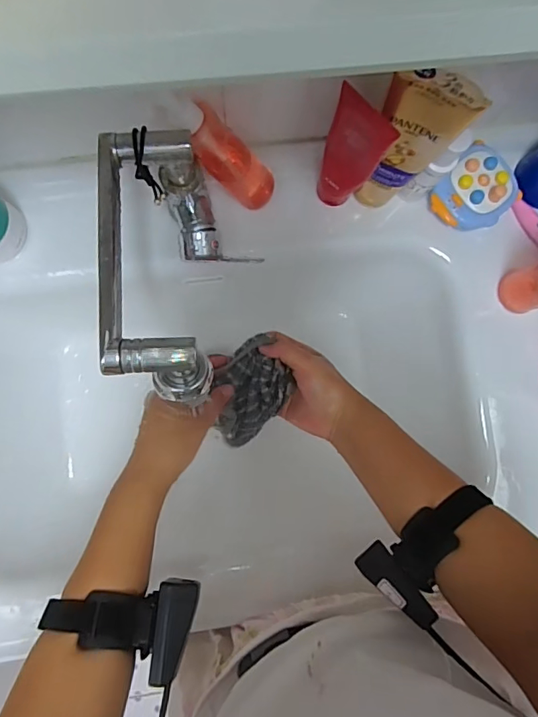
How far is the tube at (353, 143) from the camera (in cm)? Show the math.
Edges: (361, 95), (329, 206)
Physical size ≈ 10.9 cm
Size in the image = sqrt((361 - 329)^2 + (206 - 95)^2) = 116 px
Focal length ≈ 460 px
Distance from the camera = focal length * physical size / size in the image = 460 * 10.9 / 116 = 43.2 cm
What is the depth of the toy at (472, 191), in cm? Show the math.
Edges: (504, 159), (446, 225)
Physical size ≈ 9.6 cm
Size in the image = sqrt((504 - 446)^2 + (225 - 159)^2) = 88 px
Distance from the camera = focal length * physical size / size in the image = 460 * 9.6 / 88 = 50.2 cm
